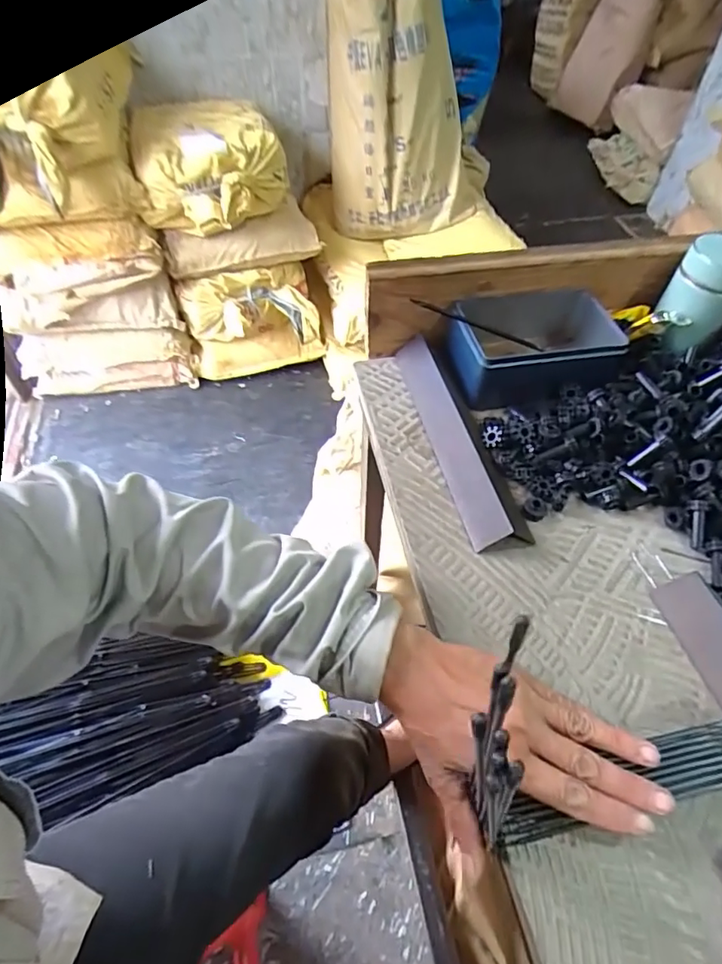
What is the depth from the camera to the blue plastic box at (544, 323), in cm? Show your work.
Edges: (448, 359), (624, 332)
Actual span parallel to the image plane ≈ 17.1 cm
Span in the image = √((624 - 448)² + (359 - 332)²) = 178 px
Focal length ≈ 540 px
Distance = focal length · actual span / span in the image = 540 · 17.1 / 178 = 51.9 cm
